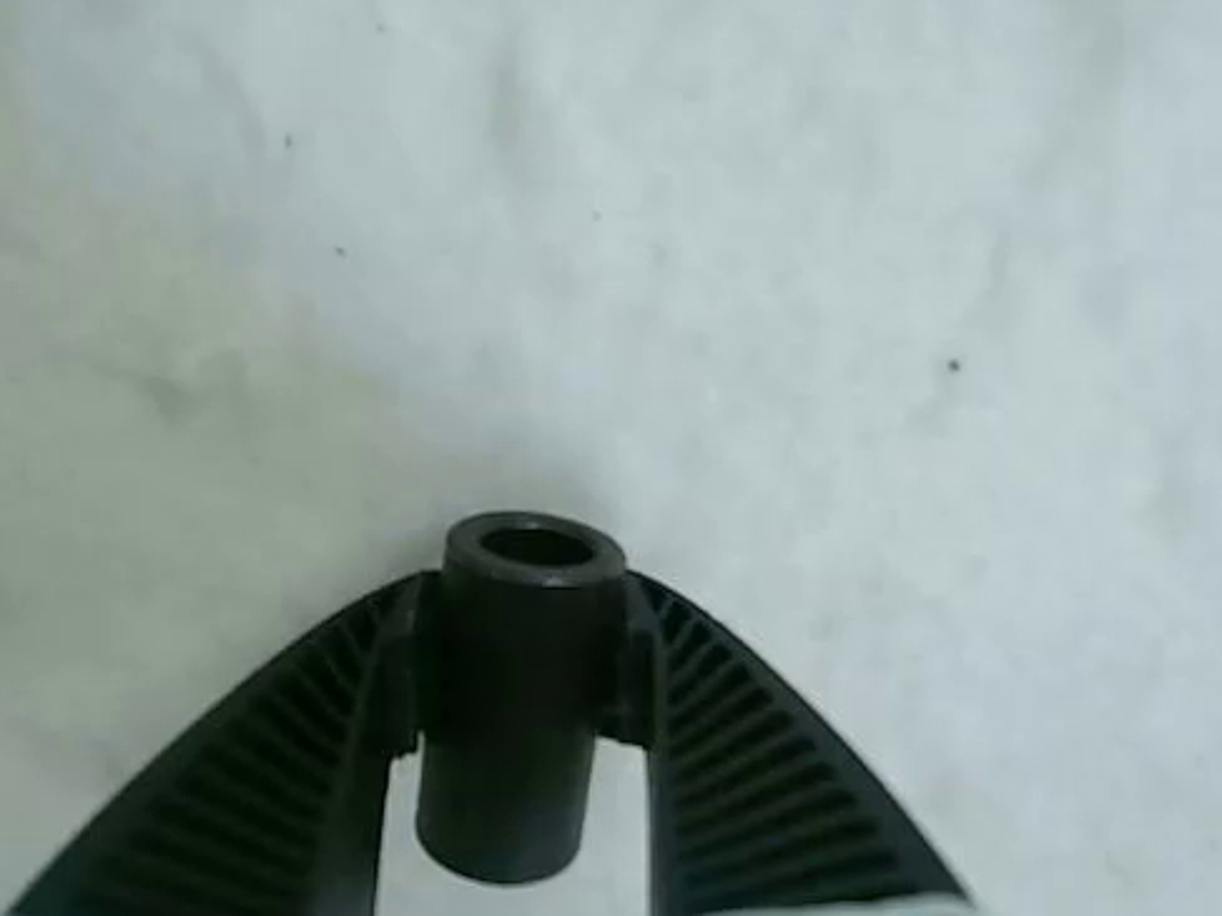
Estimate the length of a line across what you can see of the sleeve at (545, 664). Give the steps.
Actual span ≈ 3.9 cm
Edge pixels: (522, 884), (561, 520)
Span in the image = sqrt((561 - 522)^2 + (884 - 520)^2) = 366 px
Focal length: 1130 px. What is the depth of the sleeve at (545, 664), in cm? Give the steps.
Distance from the camera = focal length * actual span / span in the image = 1130 * 3.9 / 366 = 12.0 cm
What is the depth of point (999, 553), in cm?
12.9
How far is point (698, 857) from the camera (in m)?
0.087
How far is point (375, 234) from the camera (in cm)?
11.7
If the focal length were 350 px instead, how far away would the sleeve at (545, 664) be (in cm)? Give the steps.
Distance from the camera = focal length * actual span / span in the image = 350 * 3.9 / 366 = 3.7 cm
